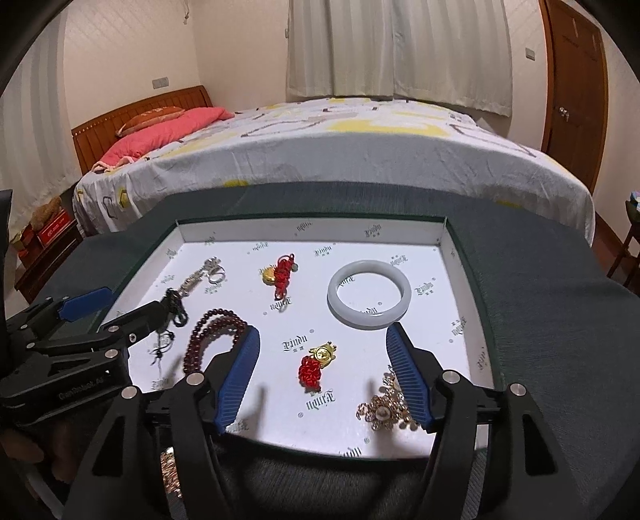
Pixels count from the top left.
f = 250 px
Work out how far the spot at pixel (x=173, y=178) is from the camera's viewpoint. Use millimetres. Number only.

550

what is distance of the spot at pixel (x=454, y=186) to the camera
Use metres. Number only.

0.379

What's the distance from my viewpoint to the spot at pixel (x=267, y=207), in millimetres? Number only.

378

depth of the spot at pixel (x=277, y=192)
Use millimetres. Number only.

419

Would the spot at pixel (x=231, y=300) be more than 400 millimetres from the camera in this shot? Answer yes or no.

No.

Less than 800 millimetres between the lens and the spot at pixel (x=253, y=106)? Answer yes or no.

No.

